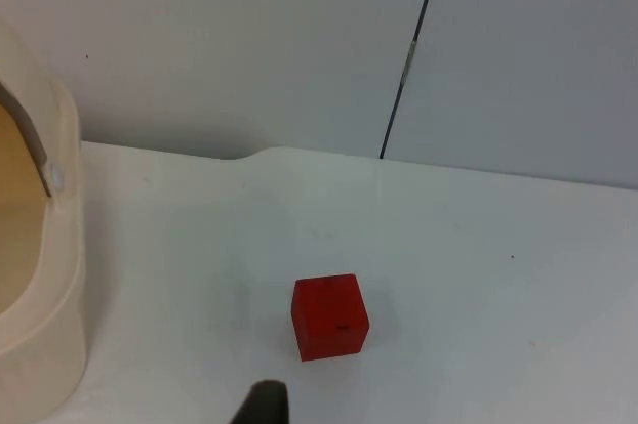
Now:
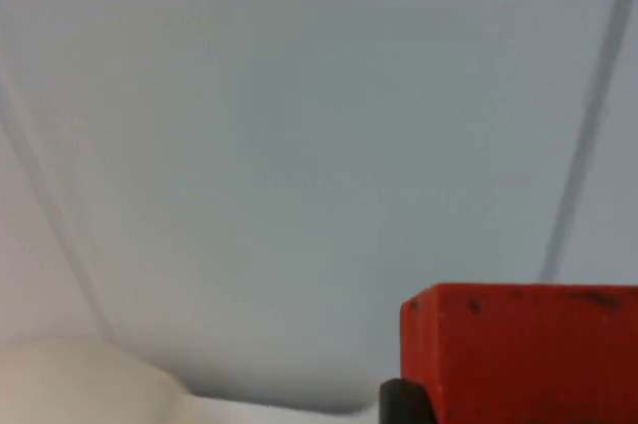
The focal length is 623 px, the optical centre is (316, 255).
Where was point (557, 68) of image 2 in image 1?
out of view
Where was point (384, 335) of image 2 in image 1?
[261, 73]
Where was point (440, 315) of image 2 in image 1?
moved
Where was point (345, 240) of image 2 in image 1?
out of view
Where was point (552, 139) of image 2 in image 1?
out of view
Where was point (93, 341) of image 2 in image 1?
out of view
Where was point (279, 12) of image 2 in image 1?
out of view
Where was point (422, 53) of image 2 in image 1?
out of view
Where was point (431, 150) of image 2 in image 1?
out of view
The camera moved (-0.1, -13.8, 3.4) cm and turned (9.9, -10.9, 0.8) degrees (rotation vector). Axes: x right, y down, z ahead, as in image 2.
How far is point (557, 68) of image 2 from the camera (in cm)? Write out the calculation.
In image 1: out of view, so can't triangulate
Estimated depth ≈ 35.1 cm
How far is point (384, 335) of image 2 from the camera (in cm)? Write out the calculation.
In image 1: (261, 73)
Lens distortion: small
With the camera's turn undone = (261, 73) rotated by (-9.9, 10.9, -0.8) degrees = (378, 185)
Disparity in y = 185 - 335 = -150 px
Pixels from centre = 185 - 255 = -70 px
Depth = (focal length × move down - pixels from centre × move ahead) / disparity = (623 × (-13.8) - (-70) × 3.4) / (-150) = (-8597.4 - (-238)) / (-150) = -8359.4 / (-150) = 55.7 cm
